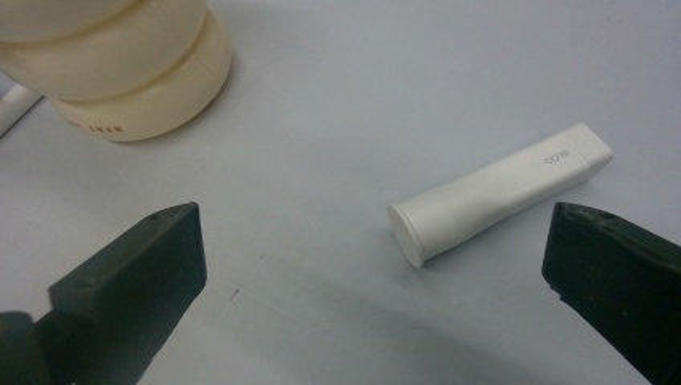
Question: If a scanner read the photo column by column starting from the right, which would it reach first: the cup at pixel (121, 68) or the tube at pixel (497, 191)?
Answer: the tube

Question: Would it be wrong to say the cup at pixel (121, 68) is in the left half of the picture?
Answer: no

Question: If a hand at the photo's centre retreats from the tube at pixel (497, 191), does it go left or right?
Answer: left

